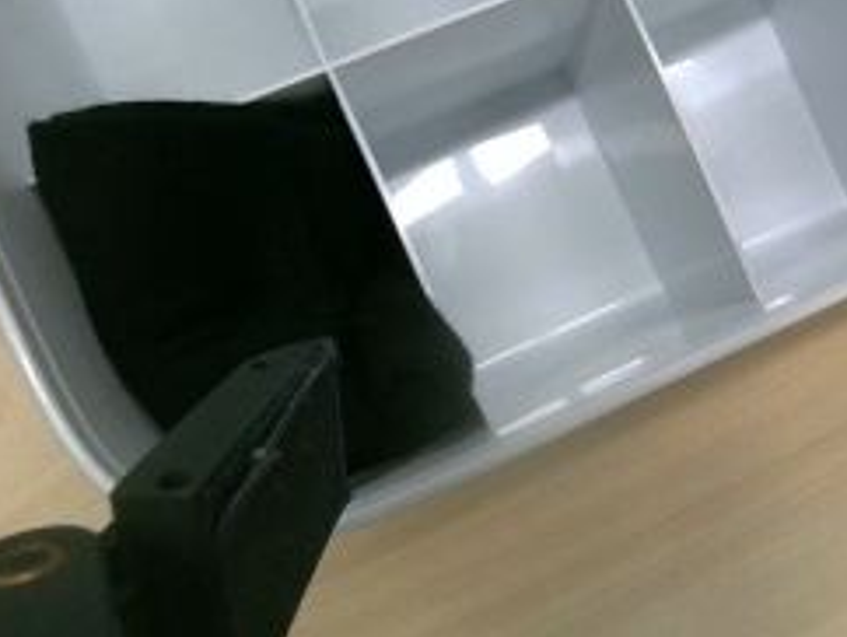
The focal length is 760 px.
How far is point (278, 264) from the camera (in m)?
0.15
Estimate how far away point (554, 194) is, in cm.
20.6
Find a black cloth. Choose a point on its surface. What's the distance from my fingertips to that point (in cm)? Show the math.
Where the fingertips would meet: at (597, 386), depth ≈ 11.4 cm
Black cloth: at (215, 204), depth ≈ 14.1 cm
Ahead = object depth - fingertip depth = 14.1 - 11.4 = 2.7 cm
Right of the fingertips ≈ -6.9 cm
Down from the fingertips ≈ -3.2 cm
Total distance = √(ahead² + right² + down²) = √(2.7² + (-6.9)² + (-3.2)²) = 8.1 cm
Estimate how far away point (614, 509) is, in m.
0.21
